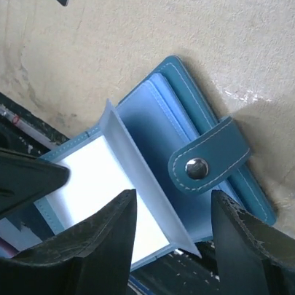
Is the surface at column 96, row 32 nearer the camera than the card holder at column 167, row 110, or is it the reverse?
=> card holder at column 167, row 110
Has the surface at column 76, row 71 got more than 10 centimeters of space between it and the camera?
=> Yep
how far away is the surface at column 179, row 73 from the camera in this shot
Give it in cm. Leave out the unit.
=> 16.3
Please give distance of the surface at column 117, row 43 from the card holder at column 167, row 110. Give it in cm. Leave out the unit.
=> 6.0
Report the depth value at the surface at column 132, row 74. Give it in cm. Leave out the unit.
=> 19.7
